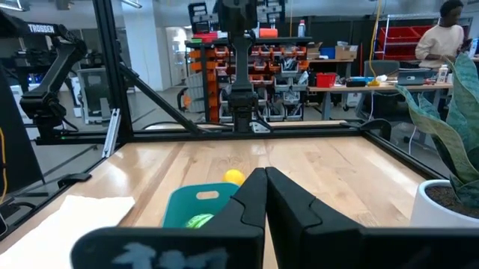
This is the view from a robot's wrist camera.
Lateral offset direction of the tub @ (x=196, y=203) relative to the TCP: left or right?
Left, that's it.

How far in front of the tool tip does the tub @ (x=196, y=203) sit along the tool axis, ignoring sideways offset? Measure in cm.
20.9 centimeters.

